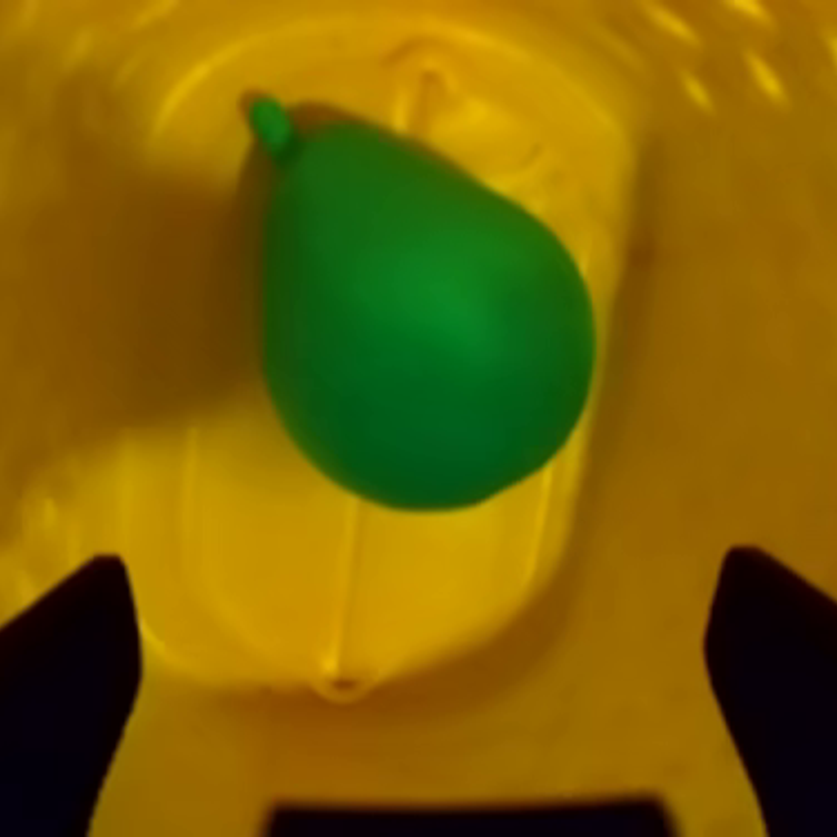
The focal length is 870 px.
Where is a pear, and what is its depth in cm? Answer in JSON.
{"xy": [426, 301], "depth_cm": 13.8}
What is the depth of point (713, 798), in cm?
17.7
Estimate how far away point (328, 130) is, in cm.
16.8
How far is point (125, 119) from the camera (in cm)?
16.4
